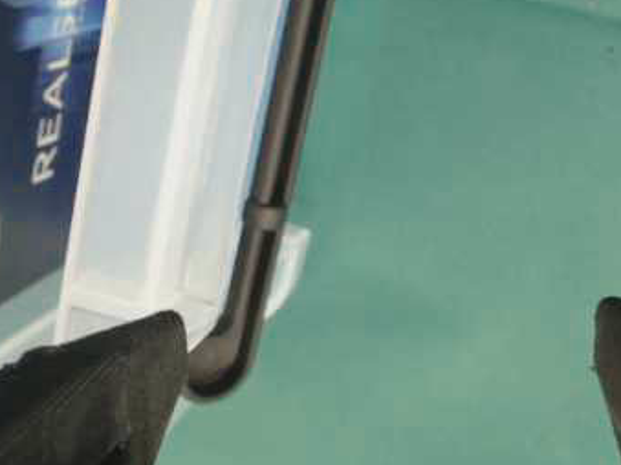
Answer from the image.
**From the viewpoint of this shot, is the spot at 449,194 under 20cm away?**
No.

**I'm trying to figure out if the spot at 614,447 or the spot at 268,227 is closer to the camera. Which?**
Of the spot at 268,227 and the spot at 614,447, the one nearer the lens is the spot at 268,227.

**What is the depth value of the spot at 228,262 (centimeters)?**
The scene depth at the spot at 228,262 is 22.4cm.

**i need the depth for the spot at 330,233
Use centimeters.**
The depth of the spot at 330,233 is 37.7cm.

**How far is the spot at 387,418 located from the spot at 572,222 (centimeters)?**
The straight-line distance between the spot at 387,418 and the spot at 572,222 is 8.9cm.

